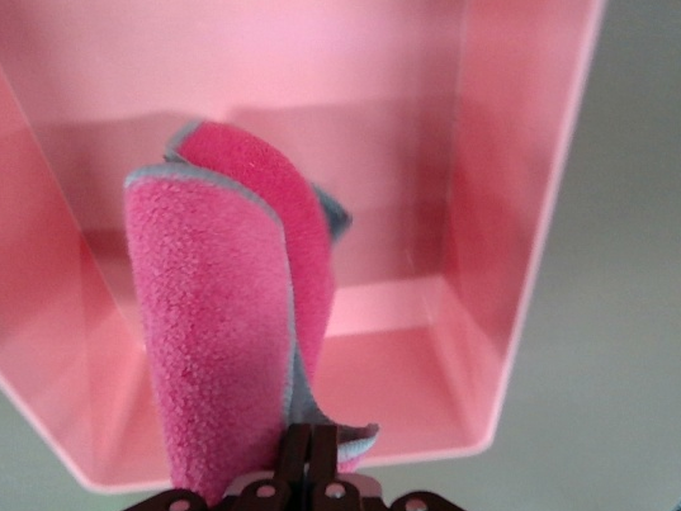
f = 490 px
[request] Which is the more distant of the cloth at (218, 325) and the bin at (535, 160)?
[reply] The bin.
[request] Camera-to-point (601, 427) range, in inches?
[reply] Around 19.0 inches.
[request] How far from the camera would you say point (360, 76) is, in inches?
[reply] The camera is 9.9 inches from point (360, 76).
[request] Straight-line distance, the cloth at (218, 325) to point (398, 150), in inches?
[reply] Roughly 6.1 inches.
